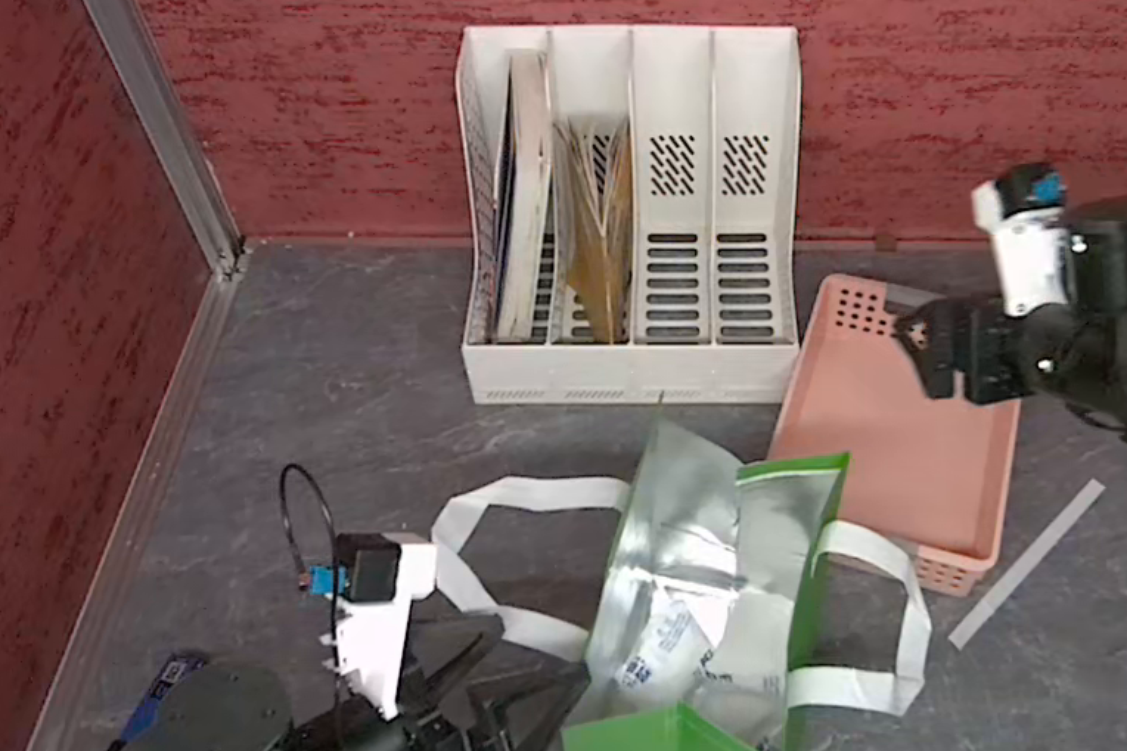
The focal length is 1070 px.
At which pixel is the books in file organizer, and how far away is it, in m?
(546, 170), 0.956 m
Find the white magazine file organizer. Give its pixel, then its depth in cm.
(637, 235), 122.1 cm
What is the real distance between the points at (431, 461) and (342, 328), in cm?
21.6
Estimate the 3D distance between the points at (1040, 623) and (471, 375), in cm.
58.0
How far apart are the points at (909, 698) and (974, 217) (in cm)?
32.8
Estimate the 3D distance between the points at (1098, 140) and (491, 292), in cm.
67.2
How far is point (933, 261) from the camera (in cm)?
122.9
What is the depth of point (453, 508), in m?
0.732
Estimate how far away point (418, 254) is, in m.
1.224
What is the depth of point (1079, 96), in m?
1.110
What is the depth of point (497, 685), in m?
0.558
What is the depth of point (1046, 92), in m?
1.107
